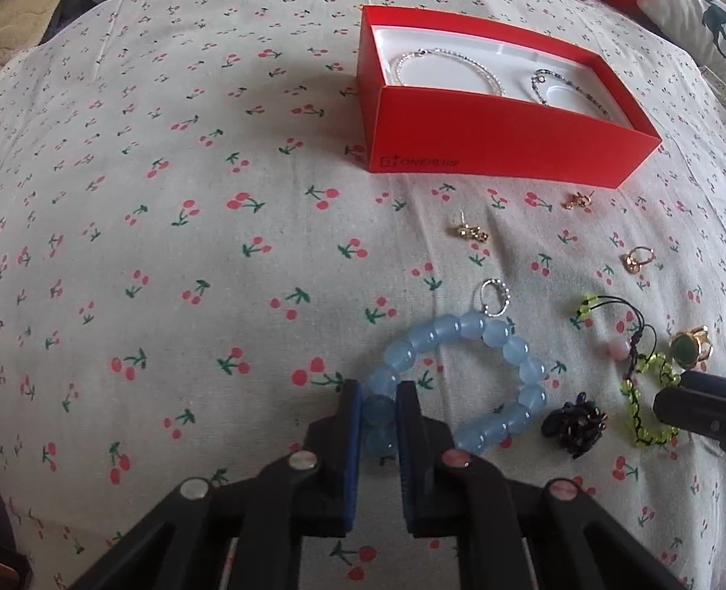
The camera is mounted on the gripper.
[INFO] the red box at [506, 135] observed depth: 15 centimetres.
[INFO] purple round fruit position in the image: Can't see any purple round fruit.
[INFO] the surface at [487, 238] camera depth: 16 centimetres.
